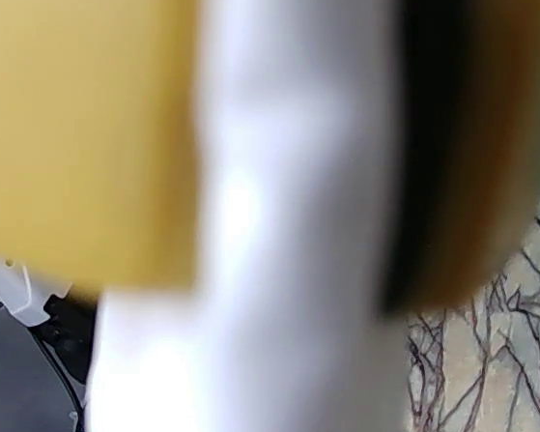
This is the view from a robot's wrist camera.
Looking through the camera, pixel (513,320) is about 40.0 cm away.
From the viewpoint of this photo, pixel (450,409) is 38.3 cm away.
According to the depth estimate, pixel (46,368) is 62.1 cm from the camera.
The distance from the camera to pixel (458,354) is 40.8 cm.
